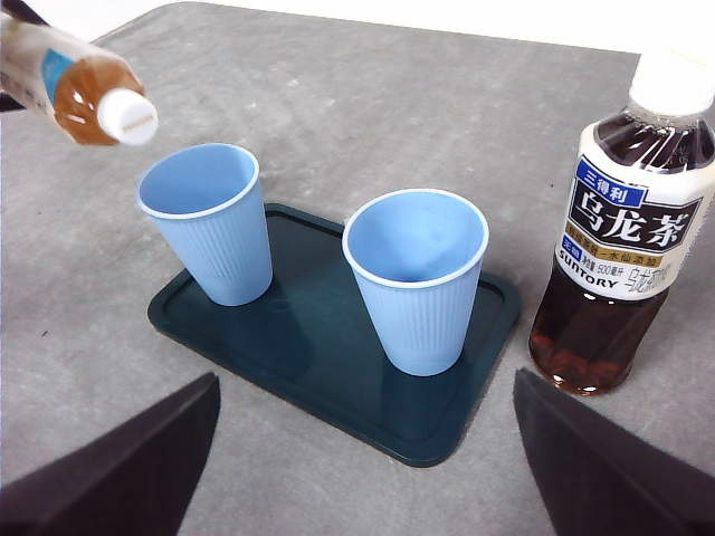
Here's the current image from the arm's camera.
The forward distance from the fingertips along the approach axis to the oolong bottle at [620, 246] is 116mm.
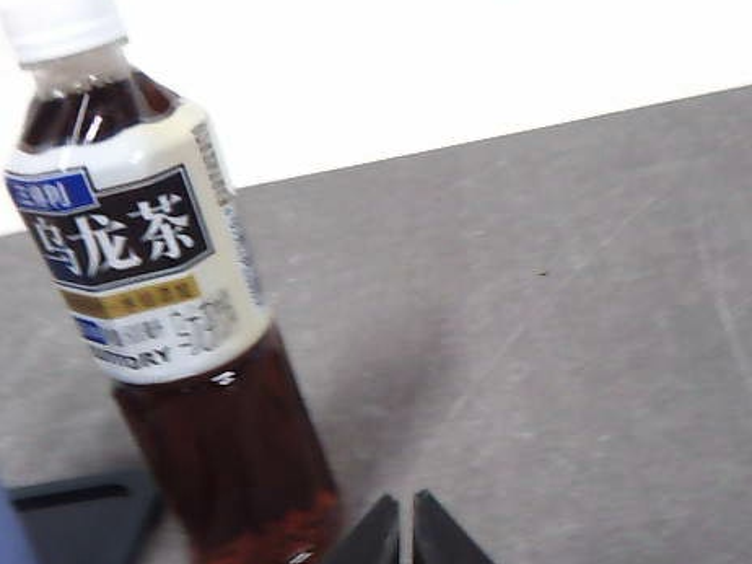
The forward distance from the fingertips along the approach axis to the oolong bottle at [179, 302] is 115mm.
